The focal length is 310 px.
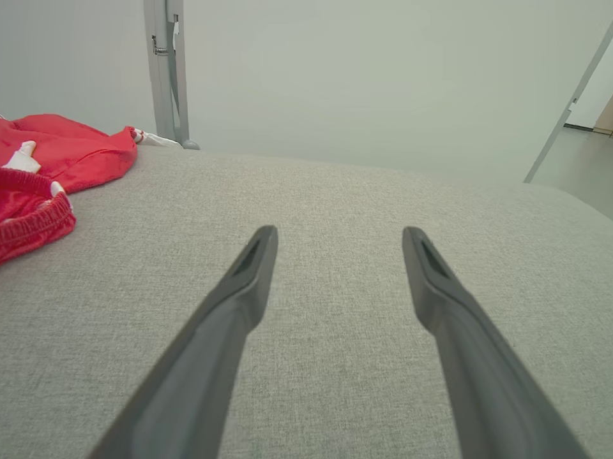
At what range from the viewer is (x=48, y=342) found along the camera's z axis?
18.4 centimetres

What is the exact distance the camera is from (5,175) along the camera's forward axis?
0.238 m

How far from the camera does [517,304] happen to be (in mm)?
257

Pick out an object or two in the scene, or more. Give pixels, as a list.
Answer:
- ribbed elastic band (29, 219)

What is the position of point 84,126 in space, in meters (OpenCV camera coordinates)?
(-0.272, -0.127, 0.390)

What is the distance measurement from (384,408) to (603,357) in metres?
0.201

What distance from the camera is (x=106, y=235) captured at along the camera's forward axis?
0.830 feet

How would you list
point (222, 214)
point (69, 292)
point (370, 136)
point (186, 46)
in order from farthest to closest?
point (370, 136)
point (186, 46)
point (222, 214)
point (69, 292)

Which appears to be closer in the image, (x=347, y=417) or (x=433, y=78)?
(x=347, y=417)

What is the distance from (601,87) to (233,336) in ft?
13.066

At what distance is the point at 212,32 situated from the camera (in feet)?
1.929

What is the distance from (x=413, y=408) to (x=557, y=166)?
2534 mm

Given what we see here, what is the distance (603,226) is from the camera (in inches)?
17.31

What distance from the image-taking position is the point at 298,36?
60.1 centimetres

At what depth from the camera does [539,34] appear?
619 millimetres

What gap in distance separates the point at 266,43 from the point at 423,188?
0.433m

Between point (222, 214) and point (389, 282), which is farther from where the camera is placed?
point (222, 214)

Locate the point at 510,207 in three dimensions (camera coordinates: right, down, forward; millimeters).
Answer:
(288, -31, 417)
